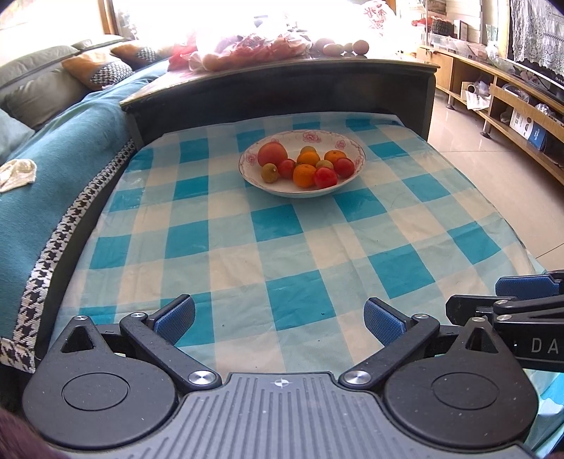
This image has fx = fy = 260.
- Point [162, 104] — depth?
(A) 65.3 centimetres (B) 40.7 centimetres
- B
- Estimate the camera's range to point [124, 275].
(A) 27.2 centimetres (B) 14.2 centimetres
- A
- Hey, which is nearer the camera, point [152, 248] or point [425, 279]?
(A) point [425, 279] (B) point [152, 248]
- A
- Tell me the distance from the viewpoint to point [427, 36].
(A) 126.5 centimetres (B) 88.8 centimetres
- A
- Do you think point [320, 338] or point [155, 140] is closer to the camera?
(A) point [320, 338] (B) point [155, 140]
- A
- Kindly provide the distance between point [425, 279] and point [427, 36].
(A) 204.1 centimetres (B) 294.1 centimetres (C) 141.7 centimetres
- A
